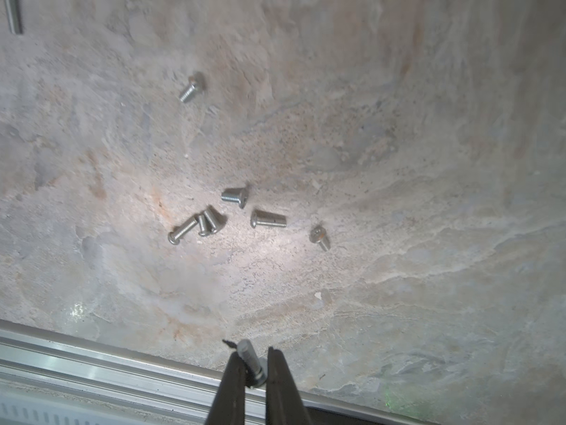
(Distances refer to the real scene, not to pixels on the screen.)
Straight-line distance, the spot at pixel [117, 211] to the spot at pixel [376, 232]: 17.9 centimeters.
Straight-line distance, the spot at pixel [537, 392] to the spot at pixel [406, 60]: 28.5 centimeters.
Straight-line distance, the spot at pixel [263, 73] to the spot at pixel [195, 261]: 12.3 centimeters.
